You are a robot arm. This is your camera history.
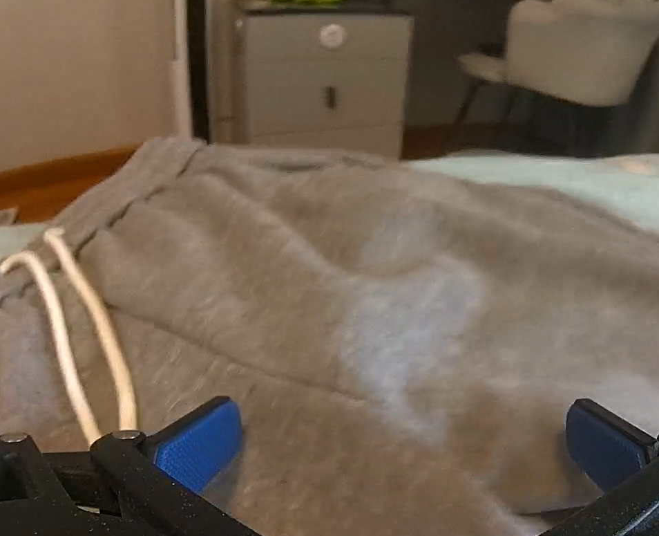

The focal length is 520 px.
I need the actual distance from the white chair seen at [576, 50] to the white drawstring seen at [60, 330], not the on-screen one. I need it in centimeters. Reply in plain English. That's roughly 128.9 centimetres.
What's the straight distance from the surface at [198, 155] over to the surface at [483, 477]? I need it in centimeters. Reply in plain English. Close to 29.6 centimetres.
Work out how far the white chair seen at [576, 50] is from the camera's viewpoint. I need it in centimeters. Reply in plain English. The white chair seen at [576, 50] sits about 111.0 centimetres away.
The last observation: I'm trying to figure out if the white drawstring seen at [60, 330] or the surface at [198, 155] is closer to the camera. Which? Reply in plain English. The white drawstring seen at [60, 330] is closer to the camera.
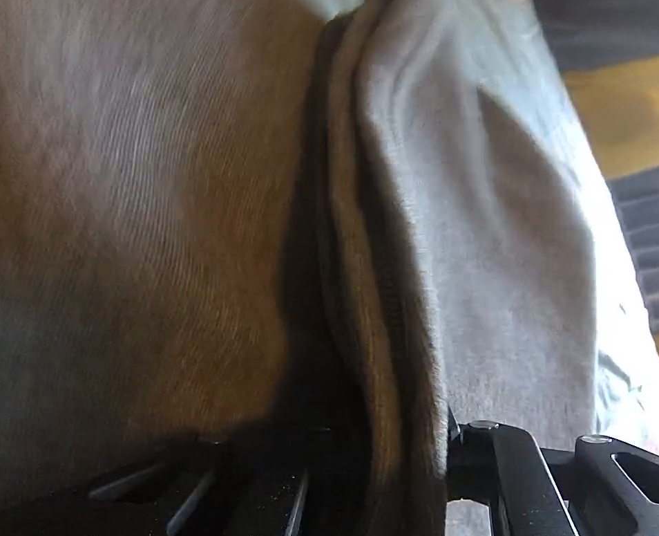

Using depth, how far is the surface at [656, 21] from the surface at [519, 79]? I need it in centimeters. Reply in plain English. 89.9 centimetres or so.
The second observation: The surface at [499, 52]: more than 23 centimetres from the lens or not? Yep
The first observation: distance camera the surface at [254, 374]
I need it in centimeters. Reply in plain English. Maybe 17.6 centimetres.
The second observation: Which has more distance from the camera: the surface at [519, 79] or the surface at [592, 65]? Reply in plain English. The surface at [592, 65] is deeper.
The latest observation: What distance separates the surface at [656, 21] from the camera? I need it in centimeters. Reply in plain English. Close to 94.7 centimetres.
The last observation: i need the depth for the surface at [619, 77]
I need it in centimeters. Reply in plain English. Estimated at 107.4 centimetres.
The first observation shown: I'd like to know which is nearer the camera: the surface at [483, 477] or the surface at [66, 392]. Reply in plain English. The surface at [483, 477], it seems.
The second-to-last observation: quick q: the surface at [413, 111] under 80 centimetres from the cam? Nope
